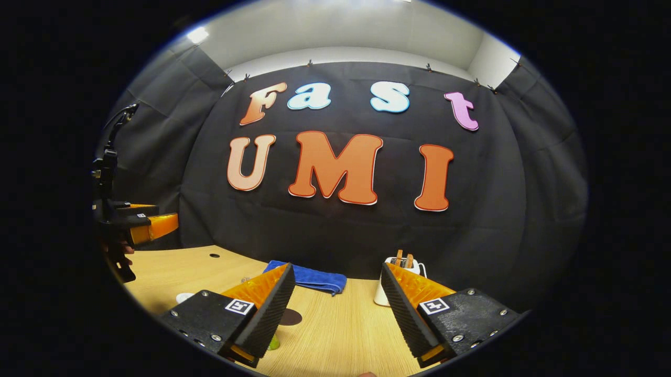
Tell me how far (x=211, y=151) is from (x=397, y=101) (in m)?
0.969

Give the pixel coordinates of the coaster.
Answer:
(290, 317)

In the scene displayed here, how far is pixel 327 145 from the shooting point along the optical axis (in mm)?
624

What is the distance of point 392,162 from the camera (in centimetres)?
58.6

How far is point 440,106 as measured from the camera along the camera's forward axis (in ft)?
1.849

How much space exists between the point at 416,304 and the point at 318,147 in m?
0.635

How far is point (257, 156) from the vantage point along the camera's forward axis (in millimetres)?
672

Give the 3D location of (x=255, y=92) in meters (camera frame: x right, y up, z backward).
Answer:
(-0.487, 0.683, -0.734)

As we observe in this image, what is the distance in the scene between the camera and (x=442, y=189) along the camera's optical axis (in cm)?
54.1

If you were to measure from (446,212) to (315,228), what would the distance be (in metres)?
0.513

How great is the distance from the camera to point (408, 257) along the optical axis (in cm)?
46.9

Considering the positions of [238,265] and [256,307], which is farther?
[238,265]

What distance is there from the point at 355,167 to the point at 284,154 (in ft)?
0.988

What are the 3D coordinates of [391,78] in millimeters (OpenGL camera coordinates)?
(275, 654, -613)

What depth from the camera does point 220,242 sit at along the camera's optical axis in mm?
679

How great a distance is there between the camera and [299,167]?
0.632 meters

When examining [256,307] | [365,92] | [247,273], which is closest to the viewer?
[256,307]

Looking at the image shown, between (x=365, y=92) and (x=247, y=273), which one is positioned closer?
(x=247, y=273)
